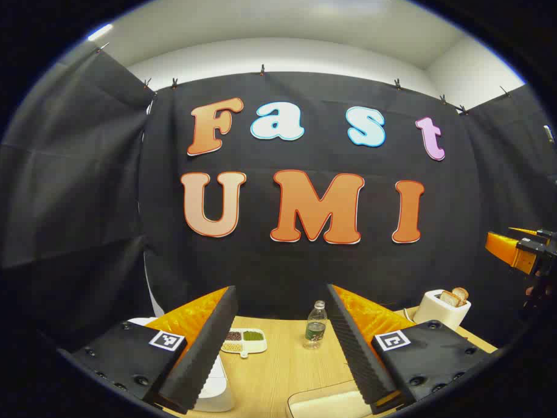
Query: For this image, determine the depth of the spot at pixel (292,292). (Unit: cm)
Result: 76.5
Query: please estimate depth for the spot at pixel (209,149)
(Unit: cm)
Result: 83.2
Query: Measure the straight-line distance from the spot at pixel (292,292) to the spot at pixel (253,159). (Unit: cm)
Result: 67.3
Query: What's the z-distance of the spot at pixel (259,332) from the camera? (Unit: cm)
Result: 58.5
Query: how far away is the spot at pixel (259,332) from the spot at pixel (171,162)
(Unit: cm)
Result: 97.6
Query: From this vantage point, how far off is the spot at pixel (269,342)? (Unit: cm)
Result: 53.1
Query: Find the distance between the spot at pixel (269,342) and the spot at pixel (244,112). (Unit: cm)
Result: 110.5
